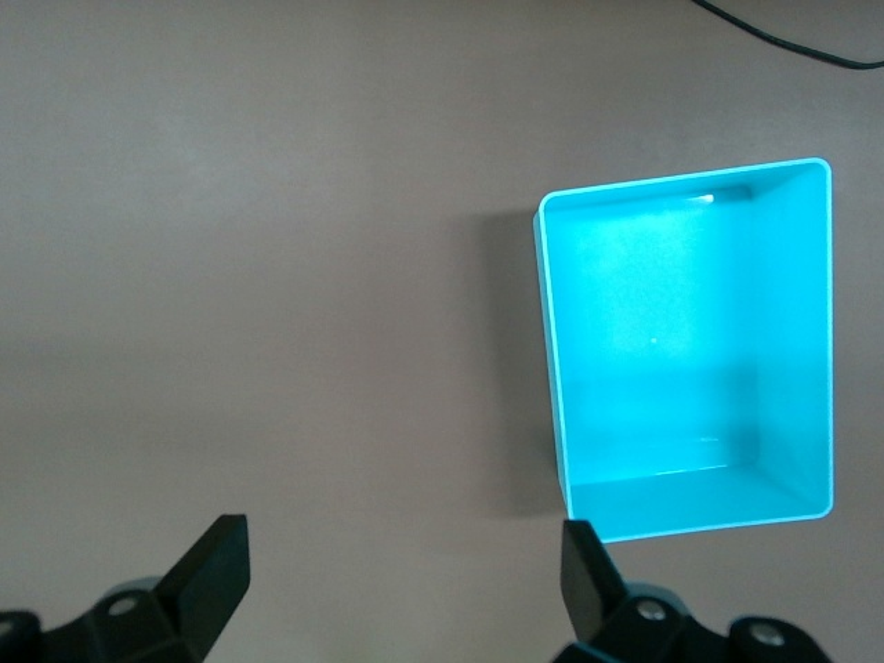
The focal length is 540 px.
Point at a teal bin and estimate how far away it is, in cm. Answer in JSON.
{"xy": [786, 346], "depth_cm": 54.2}
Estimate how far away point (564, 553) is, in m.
0.144
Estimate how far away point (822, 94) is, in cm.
52.1
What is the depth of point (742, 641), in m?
0.094
